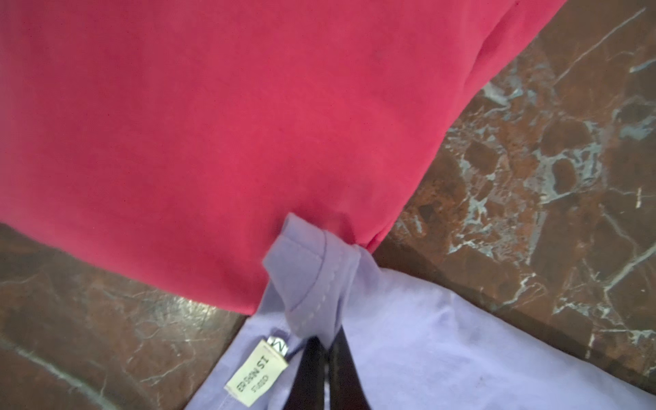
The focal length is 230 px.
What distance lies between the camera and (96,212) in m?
0.071

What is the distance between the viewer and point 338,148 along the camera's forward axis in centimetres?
8.9

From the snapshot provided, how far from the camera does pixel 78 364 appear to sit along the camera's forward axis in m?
0.111

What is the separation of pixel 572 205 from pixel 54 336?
0.281m

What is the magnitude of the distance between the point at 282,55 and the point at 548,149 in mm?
147

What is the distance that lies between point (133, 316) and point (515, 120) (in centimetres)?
21.4

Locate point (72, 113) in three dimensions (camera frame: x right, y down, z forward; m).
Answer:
(-0.075, -0.025, 0.068)

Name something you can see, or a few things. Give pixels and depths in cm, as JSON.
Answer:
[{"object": "magenta t-shirt", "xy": [213, 123], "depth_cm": 7.9}]

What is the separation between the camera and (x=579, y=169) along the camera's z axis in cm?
13.2

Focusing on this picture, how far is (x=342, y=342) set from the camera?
0.262ft

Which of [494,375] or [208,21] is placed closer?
[208,21]

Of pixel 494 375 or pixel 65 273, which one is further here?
pixel 494 375

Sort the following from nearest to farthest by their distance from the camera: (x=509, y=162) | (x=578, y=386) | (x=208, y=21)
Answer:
1. (x=208, y=21)
2. (x=509, y=162)
3. (x=578, y=386)

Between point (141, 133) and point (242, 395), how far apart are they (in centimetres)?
12.6

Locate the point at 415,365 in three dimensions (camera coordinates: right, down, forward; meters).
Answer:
(0.052, 0.089, 0.135)

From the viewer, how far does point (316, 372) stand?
0.067 meters

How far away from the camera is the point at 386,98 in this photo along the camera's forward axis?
88mm

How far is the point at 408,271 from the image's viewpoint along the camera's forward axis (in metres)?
0.127
